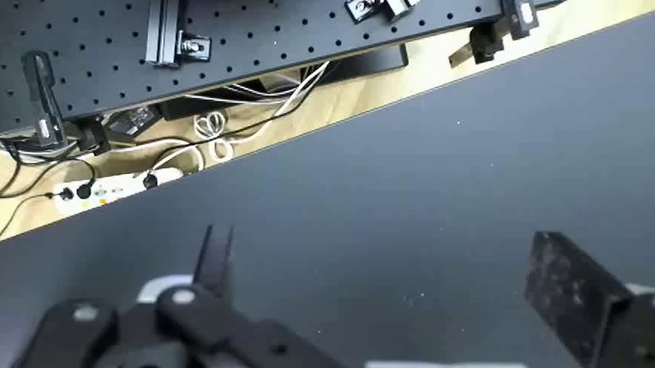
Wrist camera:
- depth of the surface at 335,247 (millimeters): 606
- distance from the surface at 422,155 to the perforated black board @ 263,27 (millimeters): 224
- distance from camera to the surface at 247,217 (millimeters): 600
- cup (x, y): Not in this picture
